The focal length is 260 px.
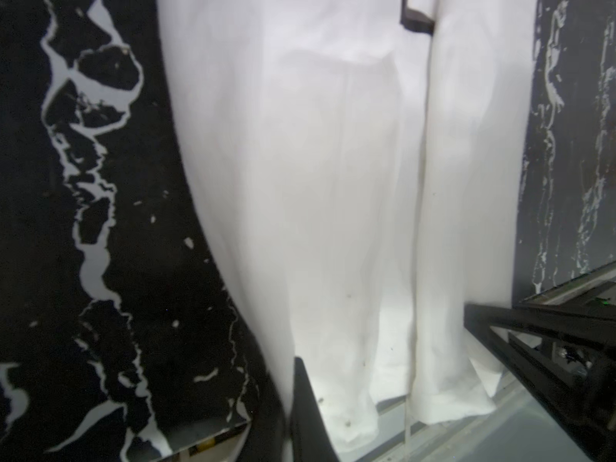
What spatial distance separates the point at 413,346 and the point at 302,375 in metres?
0.110

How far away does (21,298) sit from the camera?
0.074 meters

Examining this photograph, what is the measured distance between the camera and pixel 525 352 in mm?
165

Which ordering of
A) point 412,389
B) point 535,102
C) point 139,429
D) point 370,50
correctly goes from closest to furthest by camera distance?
point 139,429 < point 370,50 < point 412,389 < point 535,102

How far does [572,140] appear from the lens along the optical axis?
271 mm

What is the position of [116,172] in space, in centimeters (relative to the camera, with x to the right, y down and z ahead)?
(-6.6, -1.9, 8.3)

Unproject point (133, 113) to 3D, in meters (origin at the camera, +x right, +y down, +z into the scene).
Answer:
(-0.060, -0.037, 0.083)

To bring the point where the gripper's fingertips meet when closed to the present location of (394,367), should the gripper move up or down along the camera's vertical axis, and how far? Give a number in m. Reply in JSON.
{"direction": "down", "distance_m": 0.028}

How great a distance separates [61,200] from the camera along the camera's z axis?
0.076 m

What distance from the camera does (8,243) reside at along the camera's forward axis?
0.233 ft

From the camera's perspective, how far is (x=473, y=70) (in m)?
0.156

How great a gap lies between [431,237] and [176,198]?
0.137 meters

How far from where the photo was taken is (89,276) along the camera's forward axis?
3.25 inches

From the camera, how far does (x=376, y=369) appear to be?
15.5 centimetres

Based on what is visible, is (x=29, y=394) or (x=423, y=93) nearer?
(x=29, y=394)

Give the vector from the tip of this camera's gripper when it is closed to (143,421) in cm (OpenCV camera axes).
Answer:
(-5.7, 2.1, 0.1)

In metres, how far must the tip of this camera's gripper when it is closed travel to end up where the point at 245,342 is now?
0.029

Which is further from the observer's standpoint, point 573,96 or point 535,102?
point 573,96

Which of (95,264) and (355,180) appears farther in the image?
(355,180)

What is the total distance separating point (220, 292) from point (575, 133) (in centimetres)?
35.8

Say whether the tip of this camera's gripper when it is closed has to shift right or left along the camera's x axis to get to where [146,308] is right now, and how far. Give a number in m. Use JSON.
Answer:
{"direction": "left", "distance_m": 0.053}

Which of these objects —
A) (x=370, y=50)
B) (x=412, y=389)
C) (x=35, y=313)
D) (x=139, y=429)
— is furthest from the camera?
(x=412, y=389)

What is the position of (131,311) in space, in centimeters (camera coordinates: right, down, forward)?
(-6.5, 2.8, 9.1)

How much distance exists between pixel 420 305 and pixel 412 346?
0.085ft

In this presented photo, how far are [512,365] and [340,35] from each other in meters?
0.194

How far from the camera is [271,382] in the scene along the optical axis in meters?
0.080

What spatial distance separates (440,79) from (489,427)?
0.896ft
